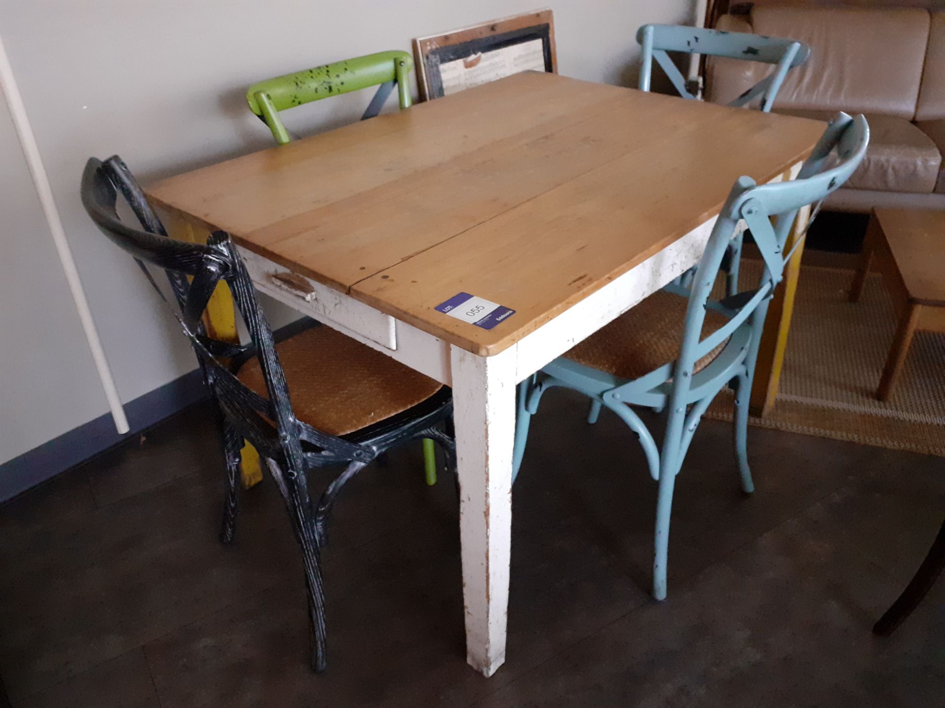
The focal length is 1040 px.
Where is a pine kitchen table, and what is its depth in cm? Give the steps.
Position in the image: (487, 243)
Edge pixels: (307, 313), (822, 125)
Size in the image = √((822 - 307)² + (313 - 125)²) = 548 px
True size ≈ 108.1 cm
Depth = focal length · true size / size in the image = 1040 · 108.1 / 548 = 205.2 cm
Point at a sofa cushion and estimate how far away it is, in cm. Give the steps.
Position in the image: (851, 58)
Edge pixels: (753, 31), (921, 69)
Size in the image = √((921 - 753)² + (69 - 31)²) = 172 px
True size ≈ 68.8 cm
Depth = focal length · true size / size in the image = 1040 · 68.8 / 172 = 416.0 cm
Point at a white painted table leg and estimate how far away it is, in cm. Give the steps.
Position in the image: (485, 496)
Edge pixels: (482, 358), (488, 675)
Size in the image = √((488 - 482)² + (675 - 358)²) = 317 px
True size ≈ 57.9 cm
Depth = focal length · true size / size in the image = 1040 · 57.9 / 317 = 190.0 cm
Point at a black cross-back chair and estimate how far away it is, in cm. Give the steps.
Position in the image: (240, 398)
Edge pixels: (96, 160), (323, 669)
Size in the image = √((323 - 96)² + (669 - 160)²) = 557 px
True size ≈ 108.0 cm
Depth = focal length · true size / size in the image = 1040 · 108.0 / 557 = 201.7 cm
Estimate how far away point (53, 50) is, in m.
2.367
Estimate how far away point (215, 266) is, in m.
1.674
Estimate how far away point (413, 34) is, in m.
3.189
